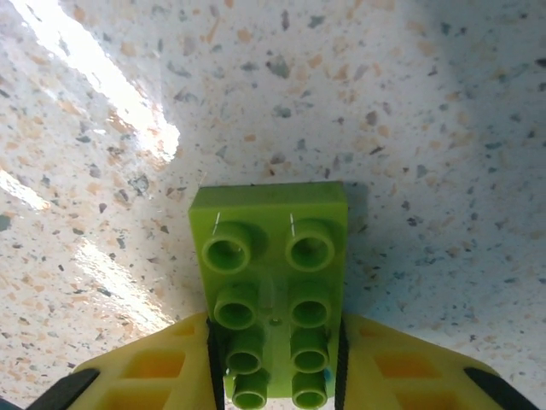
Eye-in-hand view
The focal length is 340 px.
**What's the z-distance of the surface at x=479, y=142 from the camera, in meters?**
0.068 m.

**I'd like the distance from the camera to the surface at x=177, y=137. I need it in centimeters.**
6.8 cm.

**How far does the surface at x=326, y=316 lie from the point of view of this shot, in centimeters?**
7.4 cm.

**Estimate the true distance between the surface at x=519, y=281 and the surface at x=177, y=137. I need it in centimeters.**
9.1 cm.

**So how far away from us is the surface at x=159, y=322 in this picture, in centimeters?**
9.4 cm.

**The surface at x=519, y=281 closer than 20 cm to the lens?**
Yes.

